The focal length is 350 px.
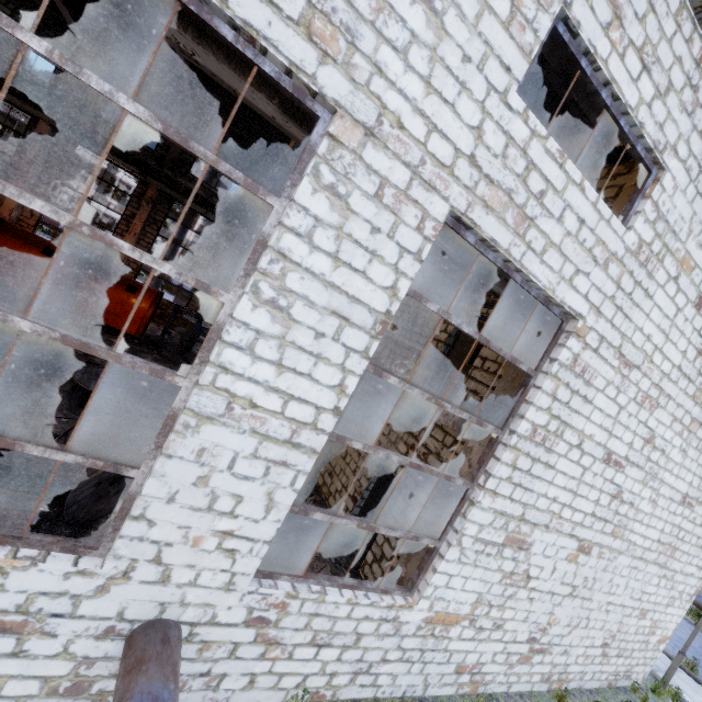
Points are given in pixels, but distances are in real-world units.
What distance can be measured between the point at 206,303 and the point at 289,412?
17546mm

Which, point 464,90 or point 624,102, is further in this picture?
point 624,102

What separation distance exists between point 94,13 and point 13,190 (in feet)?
57.3

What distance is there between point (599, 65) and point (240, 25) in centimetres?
430

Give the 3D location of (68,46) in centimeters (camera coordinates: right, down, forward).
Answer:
(-1250, -1347, 1553)

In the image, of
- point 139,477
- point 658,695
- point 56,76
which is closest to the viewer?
point 139,477

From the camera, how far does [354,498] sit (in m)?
9.24

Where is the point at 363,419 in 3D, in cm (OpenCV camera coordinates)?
(37, 204, 1042)

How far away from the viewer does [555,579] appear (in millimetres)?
6984

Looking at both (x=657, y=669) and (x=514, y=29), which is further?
(x=657, y=669)

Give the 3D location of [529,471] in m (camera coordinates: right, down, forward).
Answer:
(2.95, 1.98, 5.80)

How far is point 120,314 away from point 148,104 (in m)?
10.6

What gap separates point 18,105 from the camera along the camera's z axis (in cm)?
1505

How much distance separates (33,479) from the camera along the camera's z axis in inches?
205

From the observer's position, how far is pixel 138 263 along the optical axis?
18531 mm

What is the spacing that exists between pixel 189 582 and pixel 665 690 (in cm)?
1440

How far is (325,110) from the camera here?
343cm

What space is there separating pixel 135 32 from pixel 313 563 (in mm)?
18401

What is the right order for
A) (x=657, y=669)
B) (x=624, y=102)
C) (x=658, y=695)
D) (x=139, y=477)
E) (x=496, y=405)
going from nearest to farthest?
(x=139, y=477) < (x=624, y=102) < (x=496, y=405) < (x=658, y=695) < (x=657, y=669)

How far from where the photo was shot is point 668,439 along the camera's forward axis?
7.27 metres

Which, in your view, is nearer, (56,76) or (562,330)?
(562,330)

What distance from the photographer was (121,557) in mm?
3629

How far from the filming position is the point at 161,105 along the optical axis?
56.6 ft
